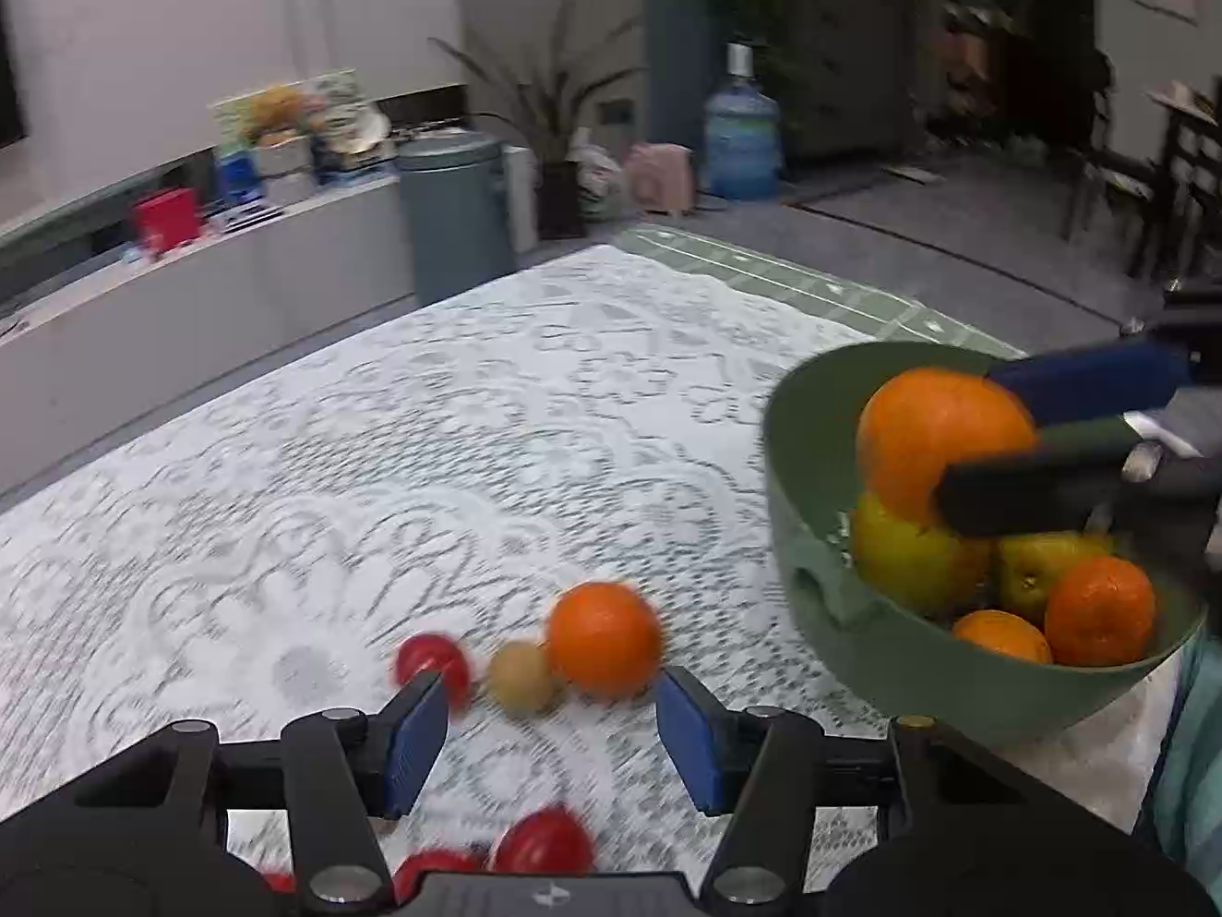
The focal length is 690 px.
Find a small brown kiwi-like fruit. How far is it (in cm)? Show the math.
Location: (518, 676)
Opposite edges: (506, 642), (532, 714)
Apparent size = √((532 - 506)² + (714 - 642)²) = 77 px
Physical size ≈ 2.8 cm
Depth = focal length · physical size / apparent size = 690 · 2.8 / 77 = 25.1 cm
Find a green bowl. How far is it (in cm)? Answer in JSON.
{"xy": [897, 659], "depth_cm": 18.5}
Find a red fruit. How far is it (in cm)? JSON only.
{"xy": [544, 842], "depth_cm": 18.6}
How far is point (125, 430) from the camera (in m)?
1.298
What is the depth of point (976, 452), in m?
0.127
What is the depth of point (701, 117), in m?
2.303
